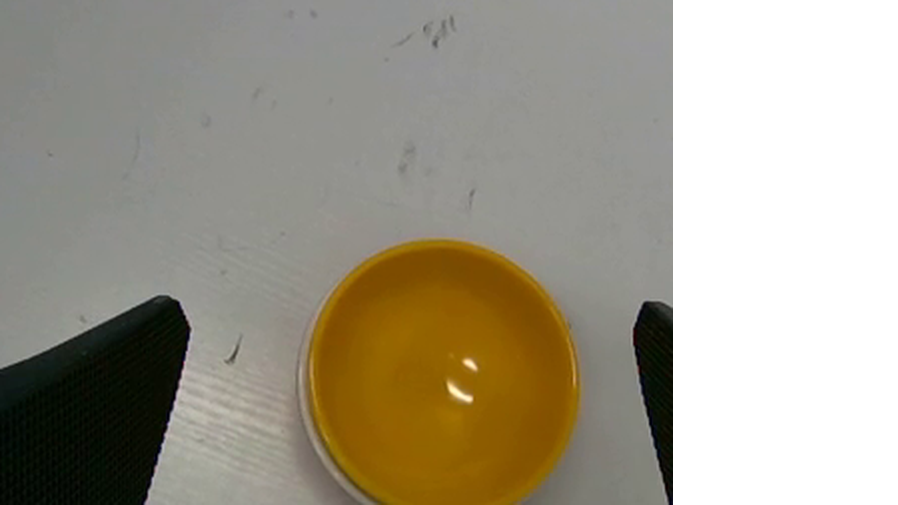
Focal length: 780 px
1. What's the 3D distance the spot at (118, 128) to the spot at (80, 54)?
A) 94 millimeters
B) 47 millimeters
B
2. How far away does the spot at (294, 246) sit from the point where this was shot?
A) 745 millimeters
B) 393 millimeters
B
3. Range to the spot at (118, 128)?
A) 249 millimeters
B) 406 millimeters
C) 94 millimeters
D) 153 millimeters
B
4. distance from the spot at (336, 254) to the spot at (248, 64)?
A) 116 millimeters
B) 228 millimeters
A
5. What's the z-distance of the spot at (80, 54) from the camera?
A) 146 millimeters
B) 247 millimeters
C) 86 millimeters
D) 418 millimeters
D
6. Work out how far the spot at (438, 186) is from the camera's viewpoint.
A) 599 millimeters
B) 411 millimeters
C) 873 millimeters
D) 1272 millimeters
B
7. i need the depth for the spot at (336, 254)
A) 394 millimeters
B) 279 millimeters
A
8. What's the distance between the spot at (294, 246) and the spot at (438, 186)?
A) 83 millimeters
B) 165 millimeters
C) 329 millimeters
A
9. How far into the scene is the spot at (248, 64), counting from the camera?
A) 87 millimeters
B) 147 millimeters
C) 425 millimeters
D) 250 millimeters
C
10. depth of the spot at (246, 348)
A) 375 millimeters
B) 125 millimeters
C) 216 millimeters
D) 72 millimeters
A
